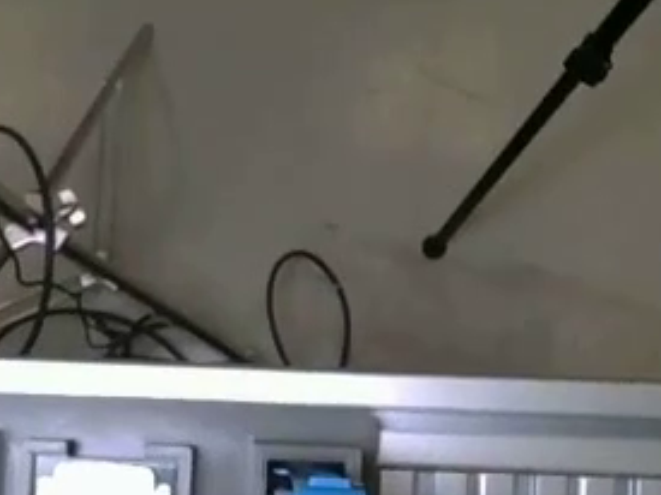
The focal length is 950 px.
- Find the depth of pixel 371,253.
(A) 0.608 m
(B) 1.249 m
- B
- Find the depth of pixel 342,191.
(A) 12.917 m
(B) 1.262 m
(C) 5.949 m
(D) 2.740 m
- B
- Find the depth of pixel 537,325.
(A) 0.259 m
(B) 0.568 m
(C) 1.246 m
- C
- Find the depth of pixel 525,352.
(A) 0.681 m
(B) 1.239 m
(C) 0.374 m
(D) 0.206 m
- B
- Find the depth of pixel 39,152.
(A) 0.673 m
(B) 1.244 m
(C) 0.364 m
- B
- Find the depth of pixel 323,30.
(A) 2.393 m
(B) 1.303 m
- B
